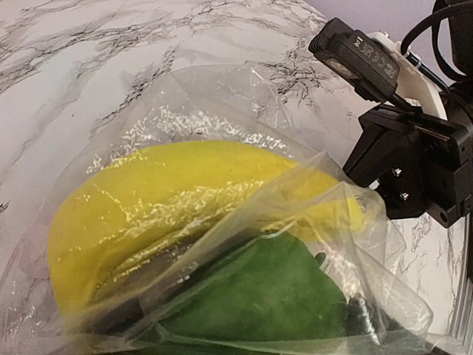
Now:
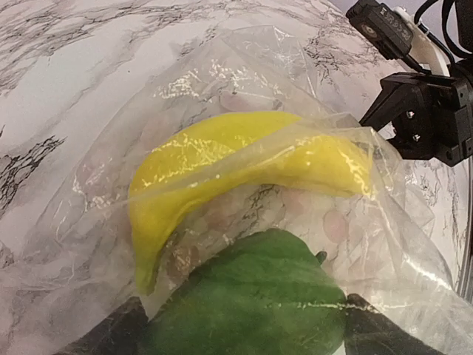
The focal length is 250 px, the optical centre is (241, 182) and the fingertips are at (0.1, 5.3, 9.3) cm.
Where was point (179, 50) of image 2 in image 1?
[130, 83]
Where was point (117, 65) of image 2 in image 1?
[61, 108]
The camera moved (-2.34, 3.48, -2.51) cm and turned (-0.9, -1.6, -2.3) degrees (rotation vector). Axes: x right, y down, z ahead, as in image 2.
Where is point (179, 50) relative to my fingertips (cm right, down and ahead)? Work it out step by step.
Same point in image 1: (130, 83)
Lens distortion: too large to triangulate
Estimated depth ≈ 20.3 cm
Right of the camera ≈ -5.7 cm
Down from the camera ≈ -12.1 cm
Offset = (right, down, depth) - fingertips = (-5.7, -12.1, 20.3) - (0.1, 5.3, 9.3) = (-5.8, -17.4, 11.0) cm
Would the fingertips close on that exact spot? no
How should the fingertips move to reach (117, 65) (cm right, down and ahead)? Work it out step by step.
Same point in image 1: (61, 108)
Lens distortion: too large to triangulate
Estimated depth ≈ 17.4 cm
Right of the camera ≈ -10.3 cm
Down from the camera ≈ -9.7 cm
Offset = (right, down, depth) - fingertips = (-10.3, -9.7, 17.4) - (0.1, 5.3, 9.3) = (-10.4, -15.0, 8.1) cm
Would the fingertips close on that exact spot? no
